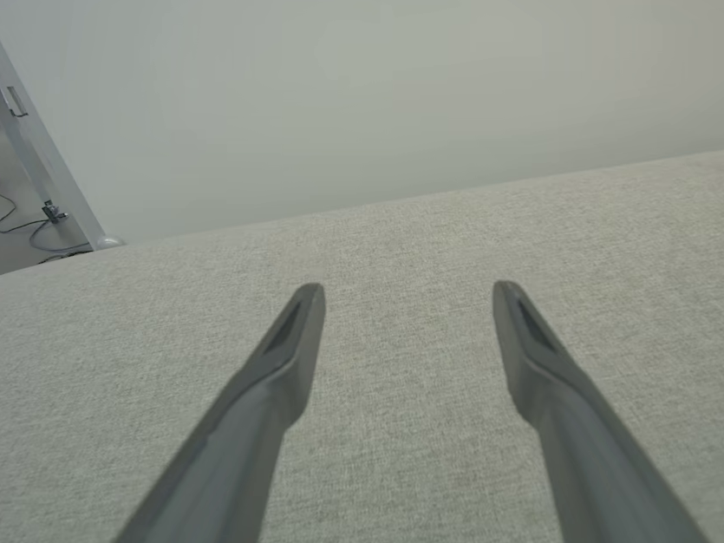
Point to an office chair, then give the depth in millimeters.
not in the image
At which pixel can you see the pale wall, and how far away, in millimeters?
(401, 81), 437 millimetres
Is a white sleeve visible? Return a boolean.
false
Out of the spot at (492, 190) and the spot at (447, 79), which one is the farther away?
the spot at (447, 79)
